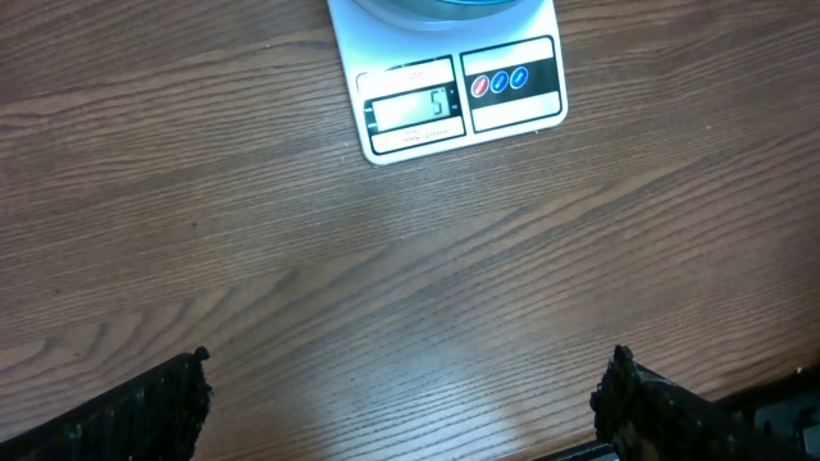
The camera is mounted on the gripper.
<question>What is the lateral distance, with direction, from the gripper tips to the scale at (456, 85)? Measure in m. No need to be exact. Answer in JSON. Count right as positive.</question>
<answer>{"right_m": 0.03}</answer>
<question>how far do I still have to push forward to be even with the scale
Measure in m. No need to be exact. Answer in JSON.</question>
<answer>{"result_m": 0.23}</answer>
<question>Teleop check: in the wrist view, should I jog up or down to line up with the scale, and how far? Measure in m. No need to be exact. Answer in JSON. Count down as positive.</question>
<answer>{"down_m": -0.04}</answer>
